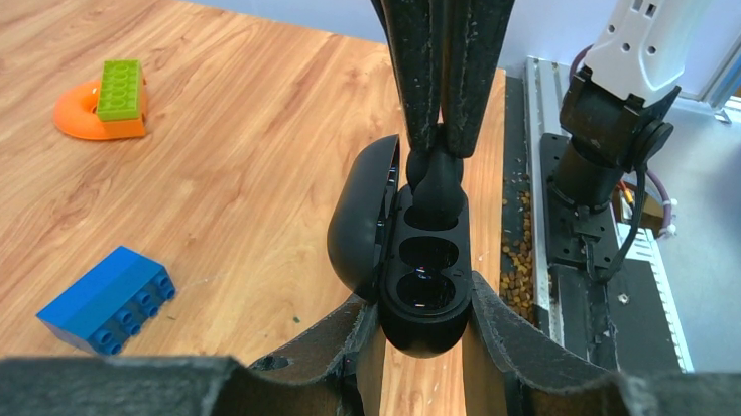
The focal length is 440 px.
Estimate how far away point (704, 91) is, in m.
0.668
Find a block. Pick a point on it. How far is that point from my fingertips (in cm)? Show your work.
Where the fingertips would meet: pixel (426, 277), depth ≈ 14.9 cm
Block: pixel (97, 315), depth ≈ 27.2 cm
Ahead = object depth - fingertip depth = 27.2 - 14.9 = 12.3 cm
Right of the fingertips ≈ -20.9 cm
Down from the fingertips ≈ 3.9 cm
Distance = √(ahead² + right² + down²) = √(12.3² + (-20.9)² + 3.9²) = 24.6 cm
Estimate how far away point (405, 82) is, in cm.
8.5
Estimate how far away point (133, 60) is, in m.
0.459
